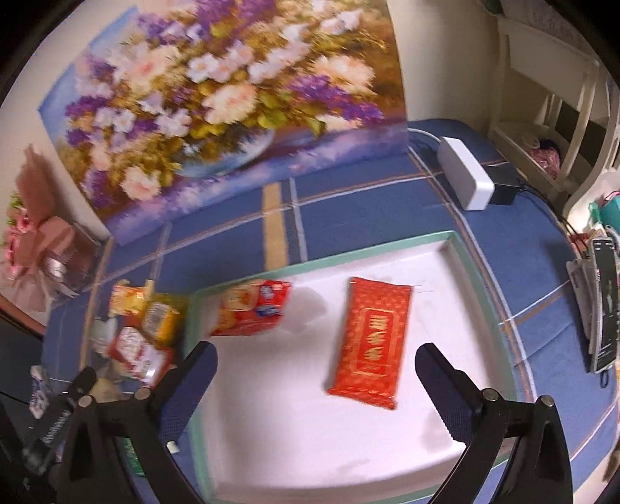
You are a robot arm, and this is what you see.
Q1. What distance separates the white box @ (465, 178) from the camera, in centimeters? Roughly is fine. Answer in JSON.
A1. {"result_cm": 24}

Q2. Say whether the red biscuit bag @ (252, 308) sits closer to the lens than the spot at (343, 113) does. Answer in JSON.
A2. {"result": true}

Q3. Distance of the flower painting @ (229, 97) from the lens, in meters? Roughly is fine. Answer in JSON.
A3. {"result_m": 0.24}

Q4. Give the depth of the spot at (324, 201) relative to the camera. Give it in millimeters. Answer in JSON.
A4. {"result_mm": 308}

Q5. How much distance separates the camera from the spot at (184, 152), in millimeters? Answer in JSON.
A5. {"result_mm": 285}

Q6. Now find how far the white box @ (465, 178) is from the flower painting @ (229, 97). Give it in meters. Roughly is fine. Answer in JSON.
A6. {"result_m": 0.32}

